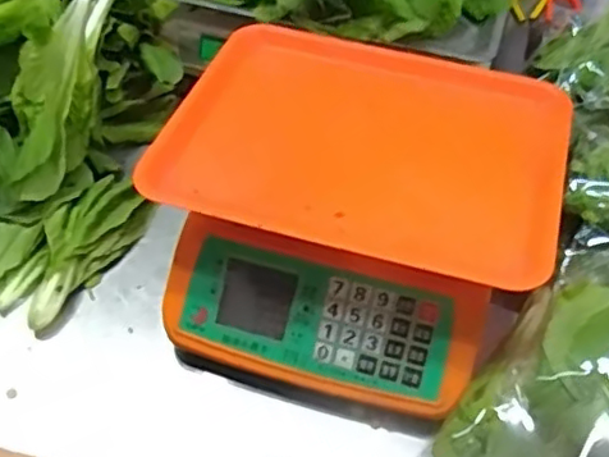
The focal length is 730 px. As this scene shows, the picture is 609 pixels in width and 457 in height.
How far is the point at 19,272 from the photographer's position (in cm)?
61.6

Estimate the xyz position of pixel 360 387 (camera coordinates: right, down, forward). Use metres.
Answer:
(0.041, 0.115, 0.527)

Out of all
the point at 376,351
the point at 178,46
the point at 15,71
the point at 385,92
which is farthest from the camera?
the point at 178,46

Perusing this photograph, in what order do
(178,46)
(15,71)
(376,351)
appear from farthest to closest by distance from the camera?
(178,46)
(15,71)
(376,351)

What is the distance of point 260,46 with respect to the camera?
633 millimetres

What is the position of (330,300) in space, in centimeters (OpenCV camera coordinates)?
(1.9, 5.2, 52.7)

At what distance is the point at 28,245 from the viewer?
0.633m

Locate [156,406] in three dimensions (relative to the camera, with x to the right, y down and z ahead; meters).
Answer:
(-0.120, 0.146, 0.608)

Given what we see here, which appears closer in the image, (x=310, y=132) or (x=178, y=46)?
(x=310, y=132)

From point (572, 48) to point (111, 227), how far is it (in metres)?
0.489

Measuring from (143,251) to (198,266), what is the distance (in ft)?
0.392

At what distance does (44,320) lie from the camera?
59.3 cm

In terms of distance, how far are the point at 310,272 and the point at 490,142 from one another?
0.568 feet

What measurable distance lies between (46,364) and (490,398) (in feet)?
1.132

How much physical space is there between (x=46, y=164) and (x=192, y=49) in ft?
0.641

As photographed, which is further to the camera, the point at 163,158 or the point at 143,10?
the point at 143,10

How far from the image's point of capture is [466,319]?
1.659 ft

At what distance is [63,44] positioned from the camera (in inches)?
25.74

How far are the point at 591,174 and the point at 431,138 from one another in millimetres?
127

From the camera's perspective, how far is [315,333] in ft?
1.740

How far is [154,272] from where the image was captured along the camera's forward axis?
25.02 inches

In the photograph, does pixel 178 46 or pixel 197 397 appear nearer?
pixel 197 397

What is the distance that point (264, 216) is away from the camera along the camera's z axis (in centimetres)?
51.9
